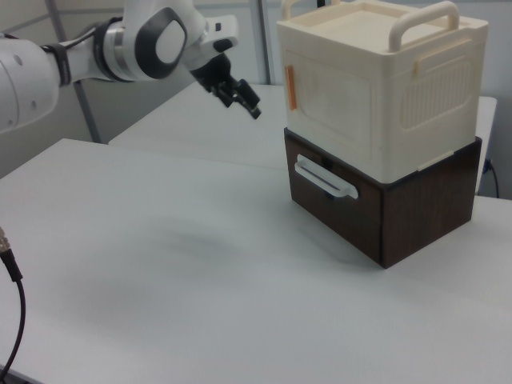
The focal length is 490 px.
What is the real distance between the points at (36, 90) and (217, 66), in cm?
36.9
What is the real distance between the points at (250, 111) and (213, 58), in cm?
13.5
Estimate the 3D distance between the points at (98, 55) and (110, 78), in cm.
4.7
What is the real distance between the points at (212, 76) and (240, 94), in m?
0.061
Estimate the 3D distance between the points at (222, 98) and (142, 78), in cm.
27.5
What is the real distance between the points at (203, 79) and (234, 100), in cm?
7.7
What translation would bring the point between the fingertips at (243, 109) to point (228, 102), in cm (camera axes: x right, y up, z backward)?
-3.3, 1.9, -2.3
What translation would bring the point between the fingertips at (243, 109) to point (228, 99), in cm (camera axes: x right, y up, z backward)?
-3.3, 2.4, -2.0
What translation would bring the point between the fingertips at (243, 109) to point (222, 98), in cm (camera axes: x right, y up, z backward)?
-4.4, 2.4, -0.9
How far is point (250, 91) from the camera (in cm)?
91.9
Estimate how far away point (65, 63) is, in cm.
75.4
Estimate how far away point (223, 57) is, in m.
0.897
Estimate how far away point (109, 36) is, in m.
0.771
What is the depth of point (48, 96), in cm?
61.6
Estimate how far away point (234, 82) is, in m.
0.916
